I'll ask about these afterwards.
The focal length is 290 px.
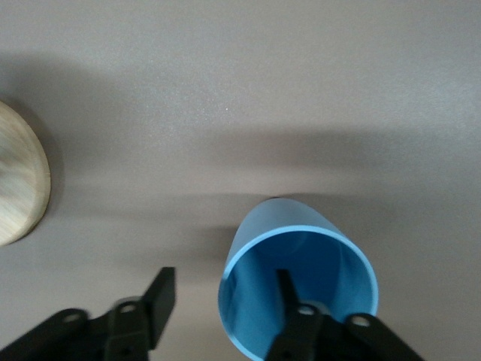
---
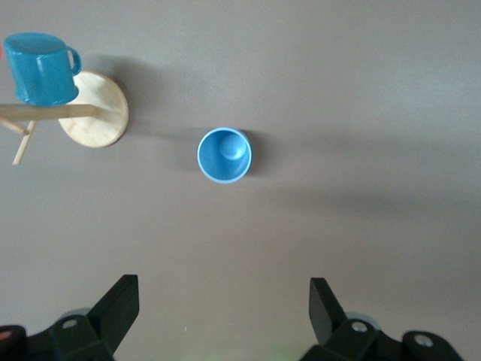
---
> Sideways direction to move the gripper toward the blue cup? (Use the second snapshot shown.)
left
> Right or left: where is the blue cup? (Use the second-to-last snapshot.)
right
